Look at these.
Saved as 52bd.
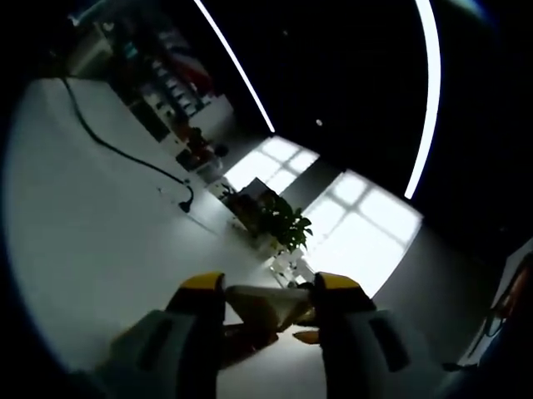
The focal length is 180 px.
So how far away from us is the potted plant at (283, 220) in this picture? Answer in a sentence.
The potted plant at (283, 220) sits about 1.03 meters away.
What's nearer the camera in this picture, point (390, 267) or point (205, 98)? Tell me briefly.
Going with point (390, 267).
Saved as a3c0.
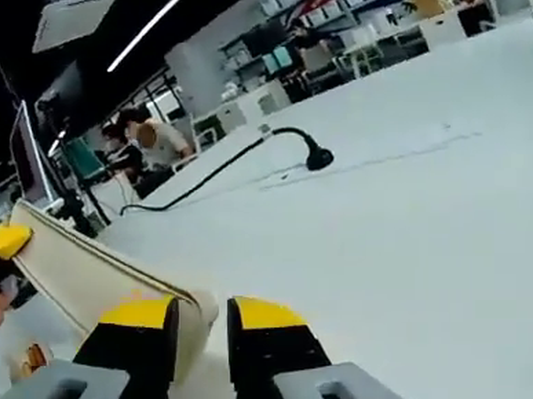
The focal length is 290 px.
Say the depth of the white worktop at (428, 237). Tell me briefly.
0.17 meters or so.
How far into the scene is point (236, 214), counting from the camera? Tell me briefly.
Maybe 0.36 meters.
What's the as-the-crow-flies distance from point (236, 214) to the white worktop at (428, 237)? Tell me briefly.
Around 0.24 meters.
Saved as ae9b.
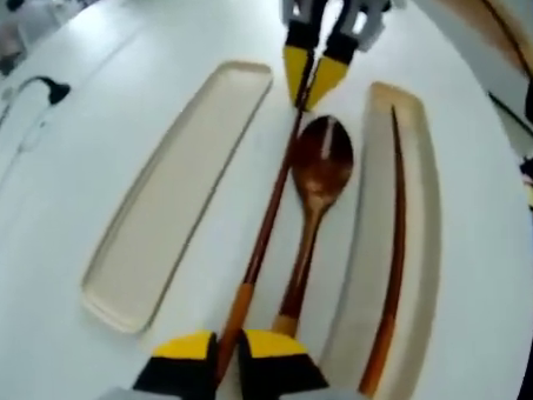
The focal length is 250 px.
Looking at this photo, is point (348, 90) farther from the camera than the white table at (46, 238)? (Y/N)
Y
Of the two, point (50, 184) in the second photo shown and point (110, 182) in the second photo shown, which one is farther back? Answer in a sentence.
The farther one is point (110, 182) in the second photo shown.
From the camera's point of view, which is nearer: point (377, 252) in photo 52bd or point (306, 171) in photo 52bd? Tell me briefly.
Closer: point (377, 252) in photo 52bd
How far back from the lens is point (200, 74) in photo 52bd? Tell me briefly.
Looks like 3.55 meters.
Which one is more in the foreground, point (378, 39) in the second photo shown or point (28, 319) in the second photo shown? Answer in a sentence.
I'd say point (28, 319) in the second photo shown.
